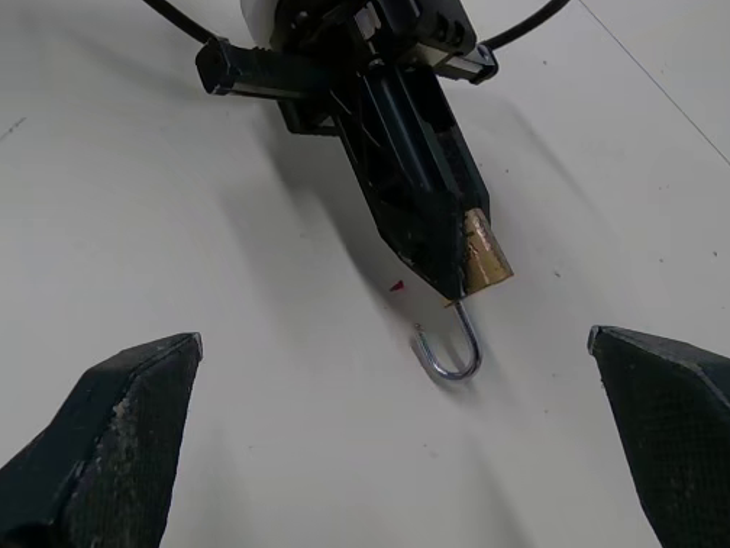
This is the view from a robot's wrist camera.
camera distance: the surface at (133,484) less than the surface at (425,238)? Reply YES or NO.
=> YES.
camera distance: the surface at (394,12) less than the surface at (167,199)? Reply YES or NO.
=> YES.
camera distance: the surface at (110,371) less than the surface at (293,232)? Reply YES or NO.
=> YES.
Let me know the depth of the surface at (488,63). Answer in cm.
=> ~21.8 centimeters.
